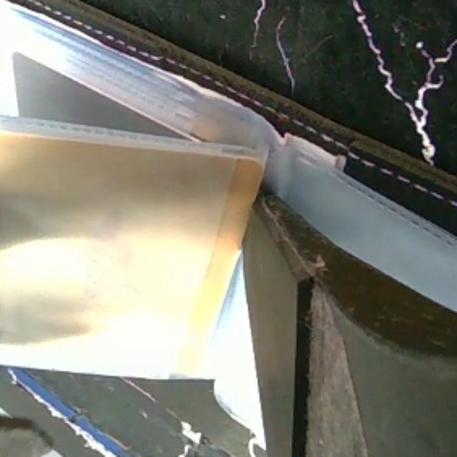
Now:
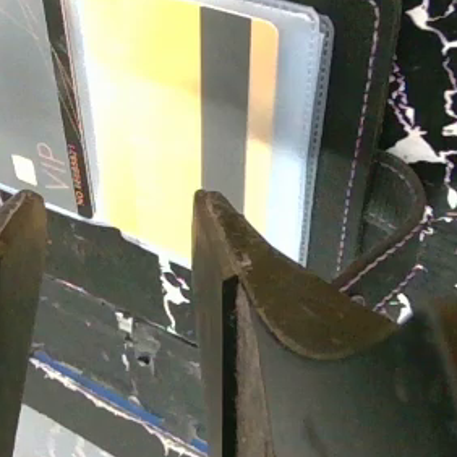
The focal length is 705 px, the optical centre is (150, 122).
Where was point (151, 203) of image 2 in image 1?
hidden
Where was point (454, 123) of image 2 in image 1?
out of view
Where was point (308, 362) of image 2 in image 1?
on the gripper
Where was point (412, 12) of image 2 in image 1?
out of view
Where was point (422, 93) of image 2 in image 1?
out of view
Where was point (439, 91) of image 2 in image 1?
out of view
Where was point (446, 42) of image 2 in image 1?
out of view
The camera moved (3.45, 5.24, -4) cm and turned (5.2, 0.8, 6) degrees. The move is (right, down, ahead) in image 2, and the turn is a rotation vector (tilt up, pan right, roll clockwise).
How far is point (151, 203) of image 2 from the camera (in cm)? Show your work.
Match in image 1: hidden, so can't triangulate
Depth by eye ≈ 20.5 cm
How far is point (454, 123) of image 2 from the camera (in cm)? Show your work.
Match in image 1: out of view, so can't triangulate
Depth by eye ≈ 14.7 cm
